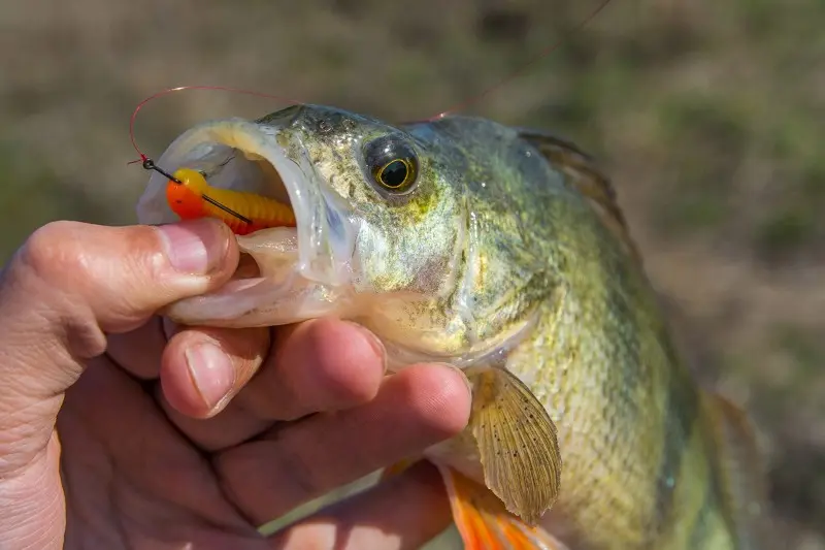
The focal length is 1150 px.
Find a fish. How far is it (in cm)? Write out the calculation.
Position in the image: (493, 316)
Edge pixels: (220, 120), (766, 543)
Apparent size = √((766 - 220)² + (543 - 120)²) = 691 px
True size ≈ 18.2 cm
Distance = focal length × true size / apparent size = 1150 × 18.2 / 691 = 30.3 cm
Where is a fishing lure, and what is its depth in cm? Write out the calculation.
Position in the image: (222, 202)
Edge pixels: (143, 166), (294, 225)
Apparent size = √((294 - 143)² + (225 - 166)²) = 162 px
True size ≈ 3.5 cm
Distance = focal length × true size / apparent size = 1150 × 3.5 / 162 = 24.8 cm
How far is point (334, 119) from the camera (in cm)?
26.3
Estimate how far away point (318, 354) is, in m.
0.261
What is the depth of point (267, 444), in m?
0.317
